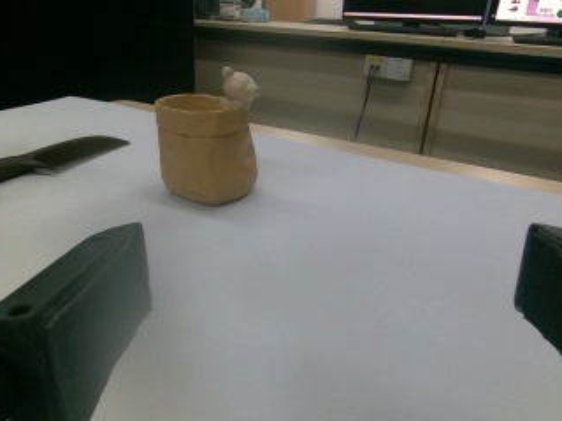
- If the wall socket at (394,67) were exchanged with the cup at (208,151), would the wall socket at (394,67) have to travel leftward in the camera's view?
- yes
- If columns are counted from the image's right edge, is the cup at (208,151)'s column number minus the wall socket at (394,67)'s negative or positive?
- positive
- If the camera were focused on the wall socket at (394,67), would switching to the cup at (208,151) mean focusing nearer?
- yes
